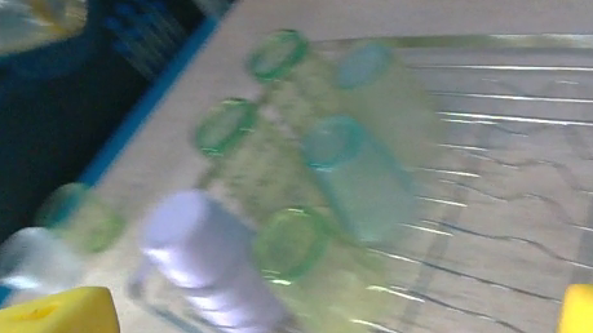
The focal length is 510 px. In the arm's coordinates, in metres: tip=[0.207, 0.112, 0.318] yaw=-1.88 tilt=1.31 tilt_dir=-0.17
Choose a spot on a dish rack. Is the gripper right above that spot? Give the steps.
Dish rack: at (587, 167)
Going straight down, the gripper lands: below the image
Gap right in the image ≈ 0.088 m
Gap up in the image ≈ 0.244 m
Image right, in the arm's axes = (cos(yaw), sin(yaw)) = (cos(-1.88), sin(-1.88)) = (-0.304, -0.953)
Image up, in the arm's axes = (-sin(yaw), cos(yaw)) = (0.953, -0.304)
Move = gap right * image right + gap up * image up = 0.088 * (-0.304, -0.953) + 0.244 * (0.953, -0.304) = (0.206, -0.158) m
Goal = tip + move = (0.207, 0.112) + (0.206, -0.158) = (0.413, -0.046) m
Length of the move = sqrt(0.206^2 + (-0.158)^2) = 0.260 m
Lined up (within 0.02 m)? 0.260 >= 0.02, so no
